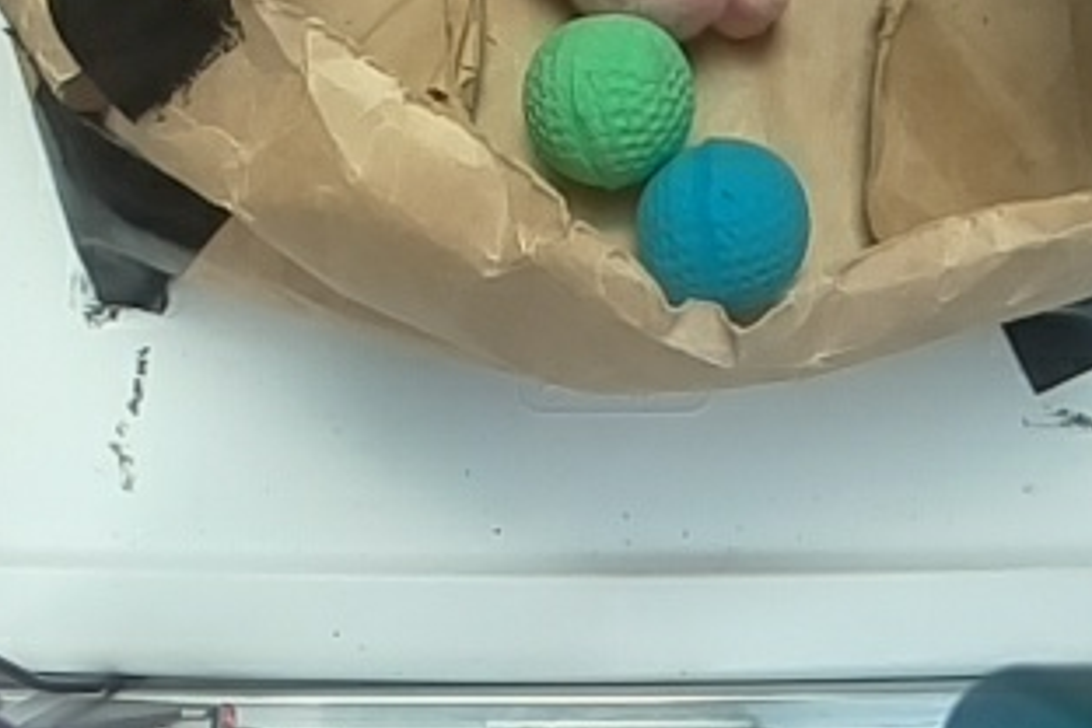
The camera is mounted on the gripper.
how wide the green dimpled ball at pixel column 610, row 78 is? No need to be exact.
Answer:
About 4 cm, judging by the image.
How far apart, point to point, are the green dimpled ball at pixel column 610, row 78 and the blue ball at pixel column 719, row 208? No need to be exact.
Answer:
approx 4 cm
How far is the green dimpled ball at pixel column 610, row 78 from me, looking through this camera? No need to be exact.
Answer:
I'd estimate 27 cm.
